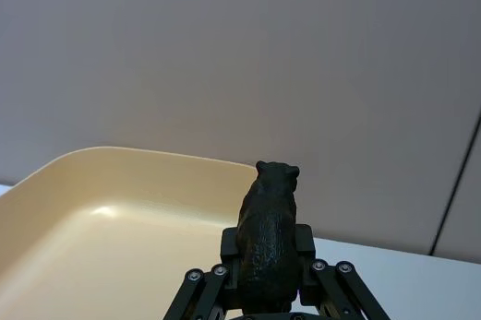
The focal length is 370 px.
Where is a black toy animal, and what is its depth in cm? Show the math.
Location: (269, 207)
Endpoints: (236, 238), (294, 237)
Apparent span = sqrt((294 - 236)**2 + (238 - 237)**2) = 58 px
True span ~ 2.5 cm
Distance = focal length * true span / apparent span = 370 * 2.5 / 58 = 15.9 cm
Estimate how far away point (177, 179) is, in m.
0.414
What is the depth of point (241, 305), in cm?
14.5
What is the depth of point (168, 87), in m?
0.361
